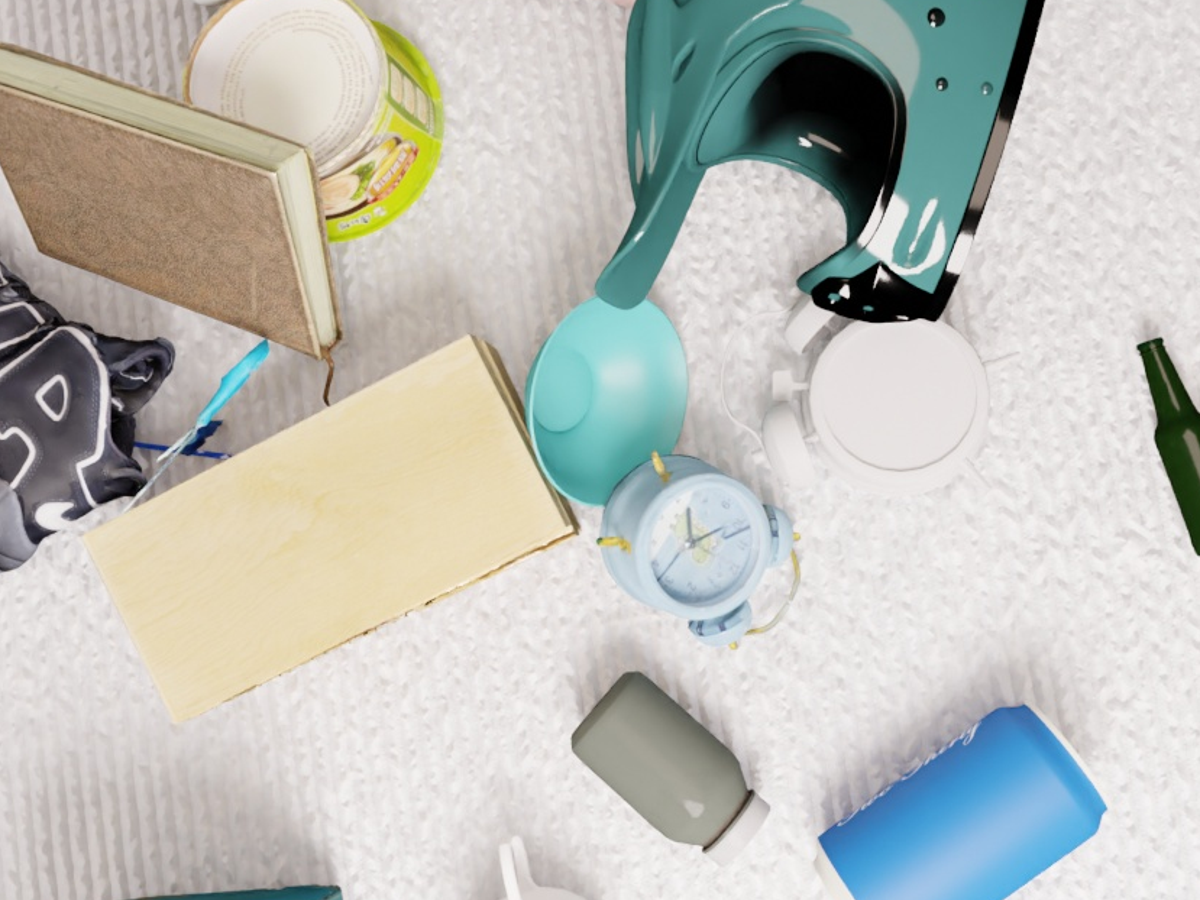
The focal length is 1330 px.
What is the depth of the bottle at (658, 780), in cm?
73.8
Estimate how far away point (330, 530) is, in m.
0.714
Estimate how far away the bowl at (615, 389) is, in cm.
75.8
